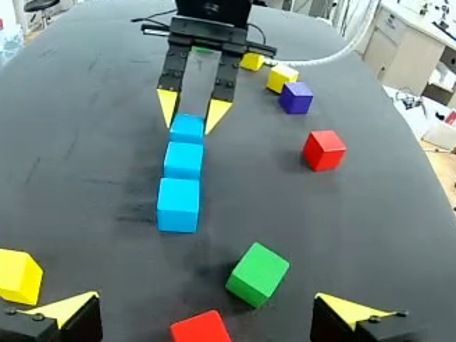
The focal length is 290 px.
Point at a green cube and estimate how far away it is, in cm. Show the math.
Location: (257, 273)
Endpoints: (237, 263), (277, 289)
Span in the image = sqrt((277 - 237)**2 + (289 - 263)**2) = 48 px
Physical span ~ 3.2 cm
Distance = focal length * physical span / span in the image = 290 * 3.2 / 48 = 19.3 cm
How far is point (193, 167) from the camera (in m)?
0.24
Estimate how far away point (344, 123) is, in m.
0.35
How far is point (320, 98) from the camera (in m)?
0.39
